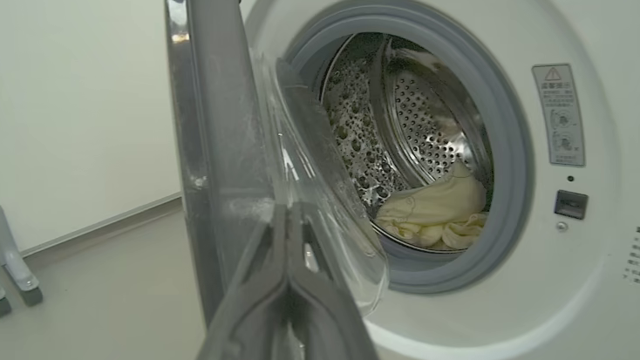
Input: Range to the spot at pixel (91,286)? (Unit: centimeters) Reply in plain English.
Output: The range from the camera to the spot at pixel (91,286) is 109.4 centimeters.
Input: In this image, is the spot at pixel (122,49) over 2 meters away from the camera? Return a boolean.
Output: False
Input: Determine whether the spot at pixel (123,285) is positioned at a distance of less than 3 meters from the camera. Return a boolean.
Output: True
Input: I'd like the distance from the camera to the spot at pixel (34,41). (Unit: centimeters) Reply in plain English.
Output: The camera sees the spot at pixel (34,41) at a depth of 102.5 centimeters.
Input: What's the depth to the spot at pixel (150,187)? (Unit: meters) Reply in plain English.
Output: Along the camera's viewing axis, the spot at pixel (150,187) is 1.341 meters out.
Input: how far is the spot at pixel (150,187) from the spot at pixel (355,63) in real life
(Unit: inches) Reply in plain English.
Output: A straight line from the spot at pixel (355,63) to the spot at pixel (150,187) would be 40.2 inches long.
